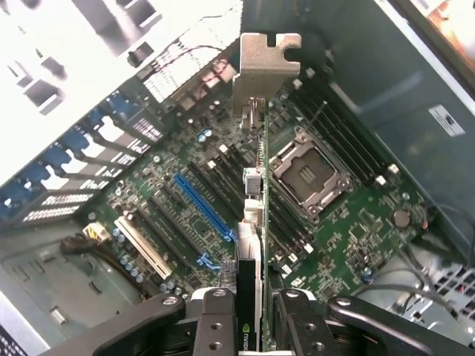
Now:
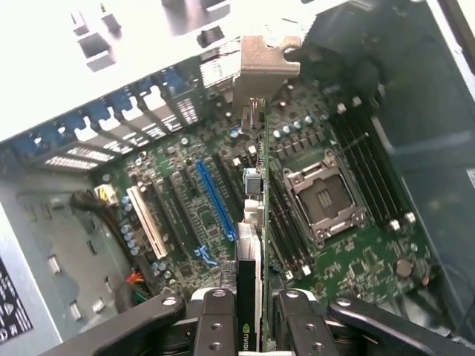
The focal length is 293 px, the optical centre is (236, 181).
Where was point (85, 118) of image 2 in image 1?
[47, 167]
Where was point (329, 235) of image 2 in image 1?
[321, 208]
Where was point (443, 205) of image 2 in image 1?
[419, 148]
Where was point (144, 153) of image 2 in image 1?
[121, 181]
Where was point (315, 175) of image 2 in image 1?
[291, 155]
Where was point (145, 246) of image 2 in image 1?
[149, 270]
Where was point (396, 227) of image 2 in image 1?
[382, 182]
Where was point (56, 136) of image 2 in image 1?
[24, 192]
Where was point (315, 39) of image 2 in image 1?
[251, 24]
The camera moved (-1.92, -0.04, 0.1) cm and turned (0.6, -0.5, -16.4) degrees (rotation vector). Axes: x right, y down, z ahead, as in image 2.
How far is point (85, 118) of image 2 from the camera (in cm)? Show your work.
Same point in image 1: (47, 167)
Lens distortion: small
Without the rotation = (47, 167) rotated by (-0.6, 0.5, 16.4) degrees = (62, 118)
Parallax in x = 62 - 85 = -23 px
Pixels from centre = 62 - 236 = -174 px
Depth = (focal length · move right - pixels from centre · move ahead) / parallax = (293 · (-1.92) - (-174) · 0.1) / (-23) = (-562.56 - (-17.4)) / (-23) = -545.16 / (-23) = 23.7 cm
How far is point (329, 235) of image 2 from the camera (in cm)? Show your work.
Same point in image 1: (321, 208)
Lens distortion: small
Without the rotation = (321, 208) rotated by (-0.6, 0.5, 16.4) degrees = (312, 234)
Parallax in x = 312 - 329 = -17 px
Pixels from centre = 312 - 236 = 76 px
Depth = (focal length · move right - pixels from centre · move ahead) / parallax = (293 · (-1.92) - 76 · 0.1) / (-17) = (-562.56 - 7.6) / (-17) = -570.16 / (-17) = 33.5 cm
